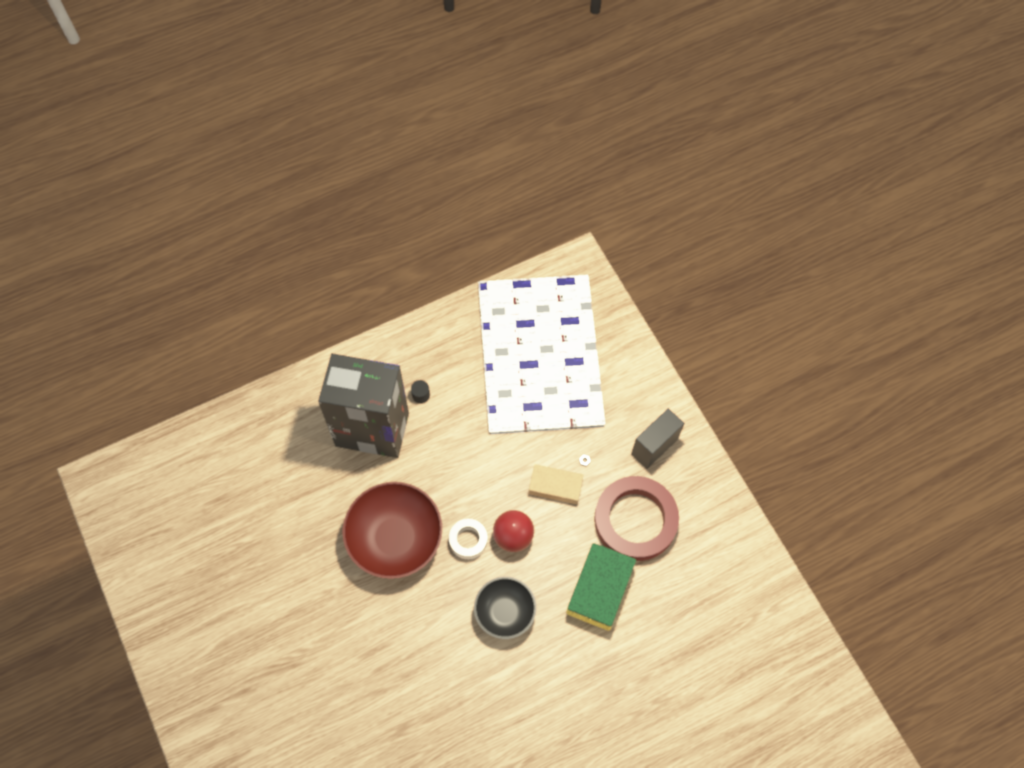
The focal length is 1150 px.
distance camera to the box at pixel x=364, y=405: 4.8 ft.
the ball at pixel x=513, y=530 depth (from camera): 5.0 ft.
depth order the spot at pixel x=505, y=260 vs the spot at pixel x=550, y=405 - farther: The spot at pixel x=505, y=260.
